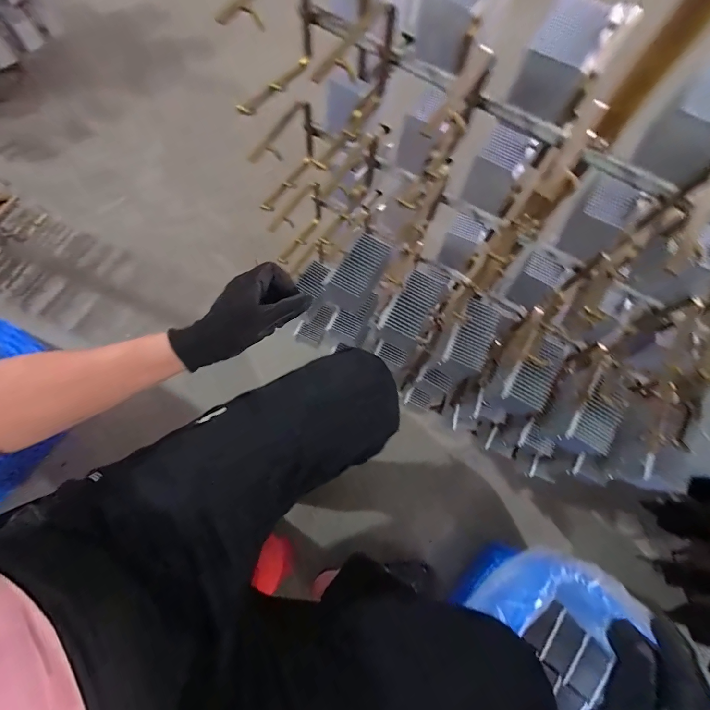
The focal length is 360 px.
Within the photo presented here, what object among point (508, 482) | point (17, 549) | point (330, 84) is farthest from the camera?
point (508, 482)

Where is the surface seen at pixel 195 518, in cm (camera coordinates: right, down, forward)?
(-16.5, 17.0, 37.0)

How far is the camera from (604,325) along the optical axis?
0.51 meters

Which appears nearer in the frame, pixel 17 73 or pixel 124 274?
pixel 124 274

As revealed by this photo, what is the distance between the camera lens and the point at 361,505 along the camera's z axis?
0.82 meters

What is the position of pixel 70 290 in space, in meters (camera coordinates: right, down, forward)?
(-0.768, -0.173, 0.962)

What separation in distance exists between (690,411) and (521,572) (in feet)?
1.17

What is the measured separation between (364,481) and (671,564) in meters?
0.63

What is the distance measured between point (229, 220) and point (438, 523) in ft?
3.07

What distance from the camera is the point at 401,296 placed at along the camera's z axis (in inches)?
18.95

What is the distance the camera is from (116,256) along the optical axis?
0.97m

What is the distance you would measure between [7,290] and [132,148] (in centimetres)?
58.7

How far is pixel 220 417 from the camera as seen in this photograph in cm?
41.0

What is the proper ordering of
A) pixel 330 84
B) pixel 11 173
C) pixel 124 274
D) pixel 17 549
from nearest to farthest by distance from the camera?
pixel 17 549, pixel 330 84, pixel 124 274, pixel 11 173

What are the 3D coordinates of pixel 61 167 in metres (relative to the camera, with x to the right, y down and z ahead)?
(-0.944, -0.602, 1.148)

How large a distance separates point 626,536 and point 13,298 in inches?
63.61

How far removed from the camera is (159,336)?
38.1cm

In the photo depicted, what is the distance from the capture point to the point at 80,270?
98.2cm

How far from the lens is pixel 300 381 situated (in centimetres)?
43.1

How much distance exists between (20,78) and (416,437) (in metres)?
1.73

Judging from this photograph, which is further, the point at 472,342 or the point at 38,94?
the point at 38,94

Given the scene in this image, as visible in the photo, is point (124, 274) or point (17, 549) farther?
point (124, 274)

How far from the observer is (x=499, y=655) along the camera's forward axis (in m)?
0.36
